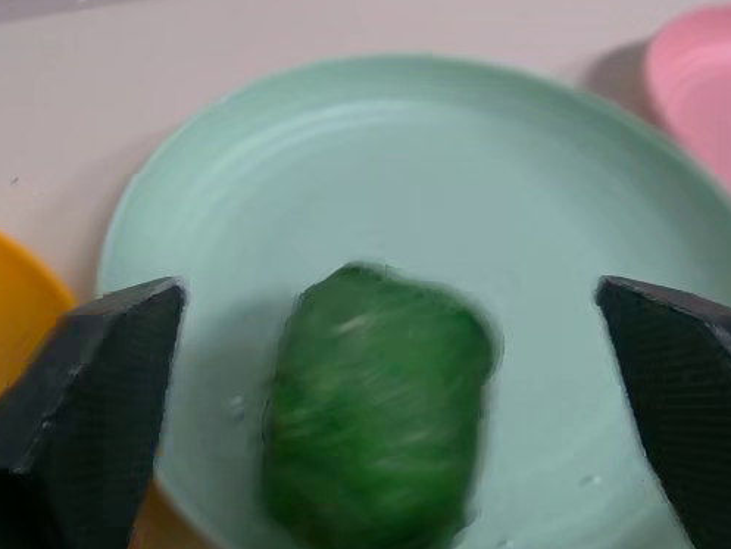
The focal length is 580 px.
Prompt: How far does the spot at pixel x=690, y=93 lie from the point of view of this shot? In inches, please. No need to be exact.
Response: 10 inches

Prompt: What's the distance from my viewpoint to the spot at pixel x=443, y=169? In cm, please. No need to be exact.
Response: 21 centimetres

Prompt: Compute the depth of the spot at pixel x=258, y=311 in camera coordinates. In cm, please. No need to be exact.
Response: 17 centimetres

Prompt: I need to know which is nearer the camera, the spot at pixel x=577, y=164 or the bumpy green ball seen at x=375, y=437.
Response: the bumpy green ball seen at x=375, y=437

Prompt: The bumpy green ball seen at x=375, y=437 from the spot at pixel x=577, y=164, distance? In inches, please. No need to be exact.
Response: 6 inches

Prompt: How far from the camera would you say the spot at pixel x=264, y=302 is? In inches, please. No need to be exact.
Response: 7 inches

